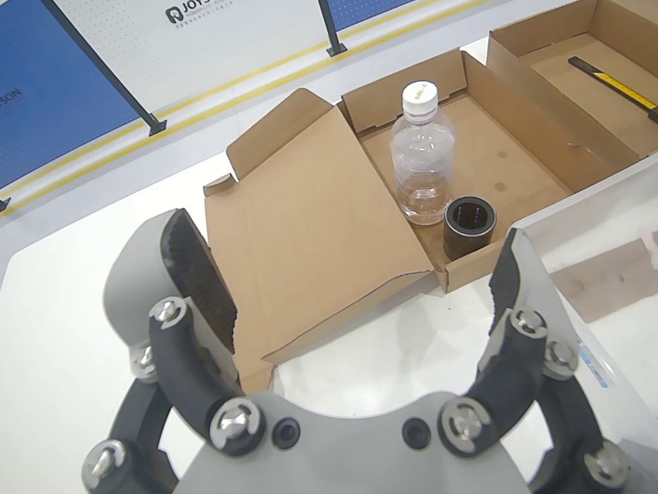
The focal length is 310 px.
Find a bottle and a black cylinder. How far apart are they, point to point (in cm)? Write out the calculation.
Bottle: at (422, 143), depth ≈ 29.6 cm
Black cylinder: at (468, 218), depth ≈ 33.8 cm
Gap in the image plane ≈ 9.3 cm
Depth gap = 33.8 − 29.6 = 4.2 cm
Straight-line distance = √(gap in the image plane² + depth gap²) = √(9.3² + 4.2²) = 10.2 cm
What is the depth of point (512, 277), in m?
0.104
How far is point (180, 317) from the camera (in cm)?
8.5
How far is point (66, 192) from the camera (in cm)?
213.4
